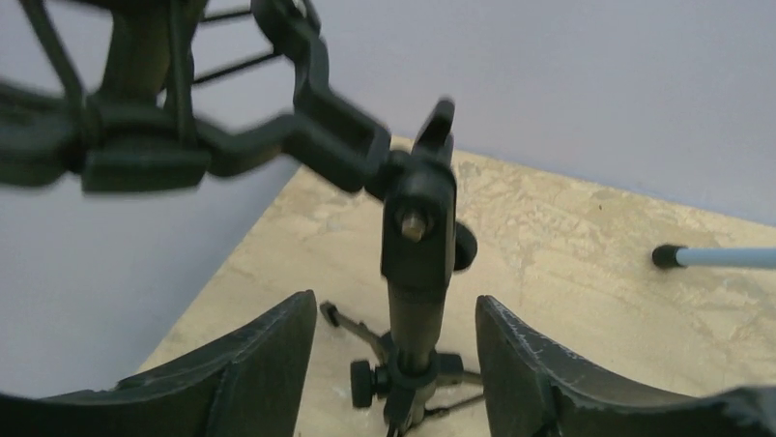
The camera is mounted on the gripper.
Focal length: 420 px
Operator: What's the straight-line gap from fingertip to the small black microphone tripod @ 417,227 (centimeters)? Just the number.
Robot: 5.7
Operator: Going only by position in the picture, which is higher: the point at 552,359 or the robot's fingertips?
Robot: the robot's fingertips
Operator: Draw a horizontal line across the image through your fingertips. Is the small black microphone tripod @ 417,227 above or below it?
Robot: above
